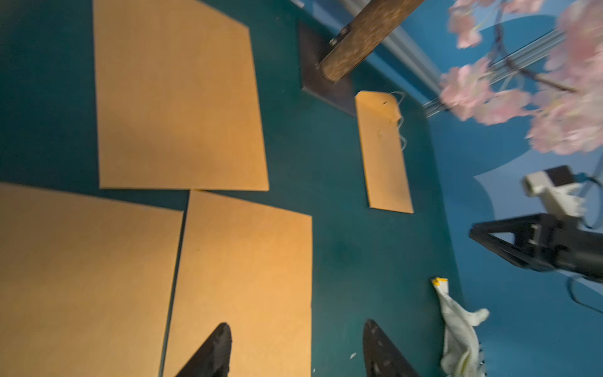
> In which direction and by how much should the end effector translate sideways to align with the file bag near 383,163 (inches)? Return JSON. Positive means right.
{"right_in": 7.6}
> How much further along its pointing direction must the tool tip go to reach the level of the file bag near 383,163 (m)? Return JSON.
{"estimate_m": 0.398}
